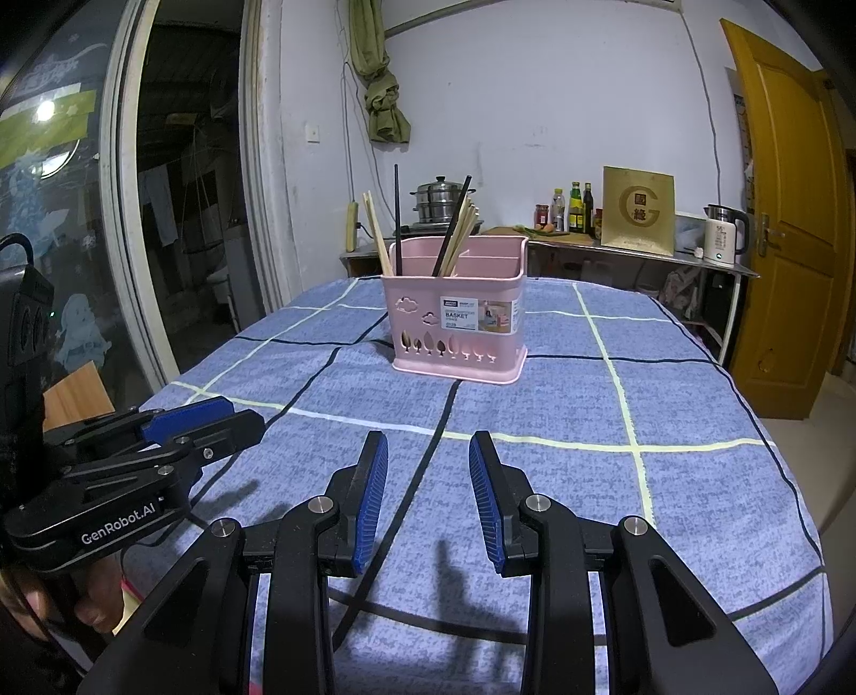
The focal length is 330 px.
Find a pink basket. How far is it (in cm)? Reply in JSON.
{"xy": [459, 326], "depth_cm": 33.2}
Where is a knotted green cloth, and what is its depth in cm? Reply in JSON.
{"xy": [388, 124], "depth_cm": 143.5}
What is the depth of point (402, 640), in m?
0.12
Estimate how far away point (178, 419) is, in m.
0.14
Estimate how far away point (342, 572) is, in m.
0.06
